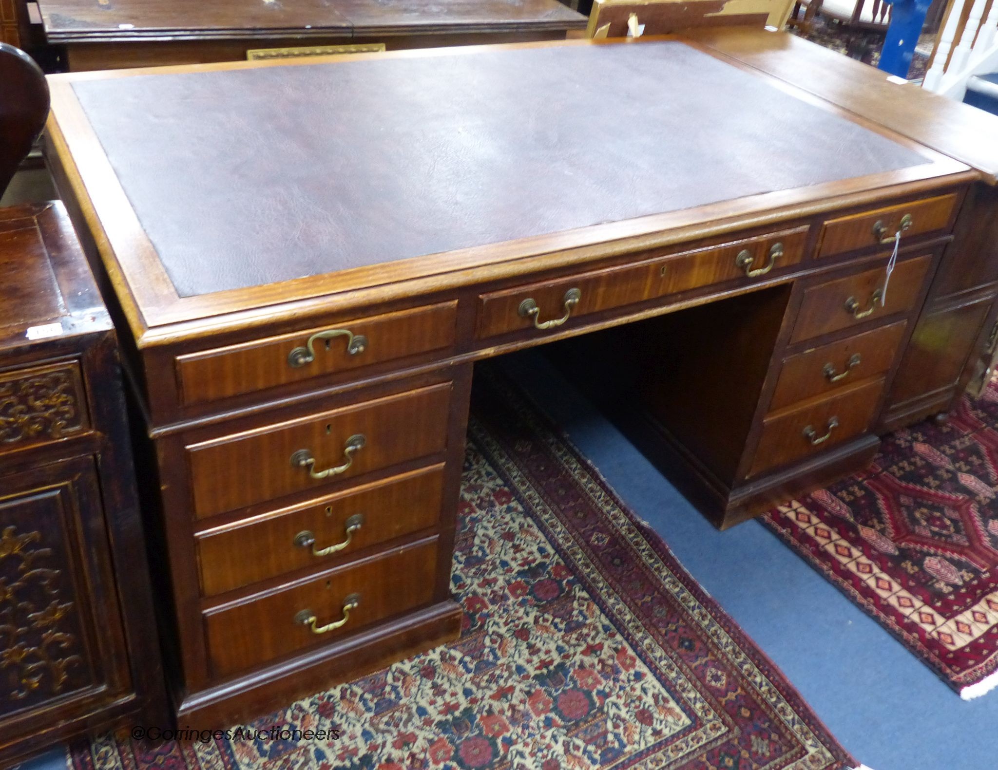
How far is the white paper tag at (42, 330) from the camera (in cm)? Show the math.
Opposite edges: (25, 335), (62, 328)
Real size ~ 4.5 cm
Size in pixels = sqrt((62 - 25)**2 + (335 - 328)**2) = 38 px
Focal length ~ 910 px
Depth = focal length * real size / size in pixels = 910 * 4.5 / 38 = 107.8 cm
